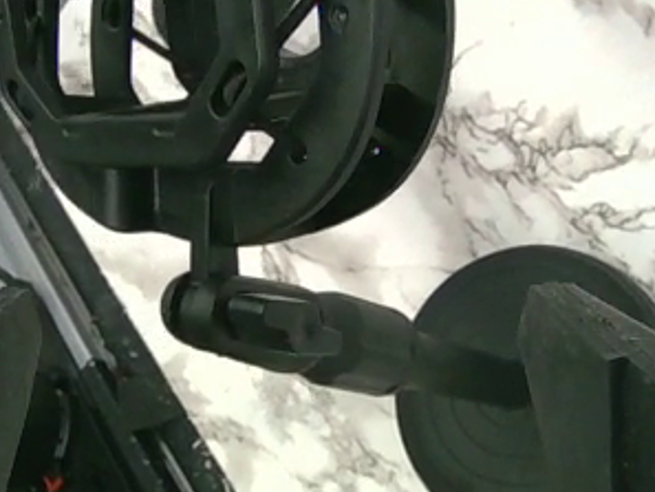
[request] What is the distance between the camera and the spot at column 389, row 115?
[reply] Approximately 16.6 centimeters.
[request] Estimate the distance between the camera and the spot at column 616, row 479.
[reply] Approximately 10.7 centimeters.
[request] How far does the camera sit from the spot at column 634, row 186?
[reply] Approximately 32.9 centimeters.
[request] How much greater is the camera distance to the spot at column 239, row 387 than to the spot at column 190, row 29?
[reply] Approximately 20.7 centimeters.
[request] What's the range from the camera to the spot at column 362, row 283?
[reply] Approximately 39.0 centimeters.
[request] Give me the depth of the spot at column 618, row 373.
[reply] Approximately 10.5 centimeters.
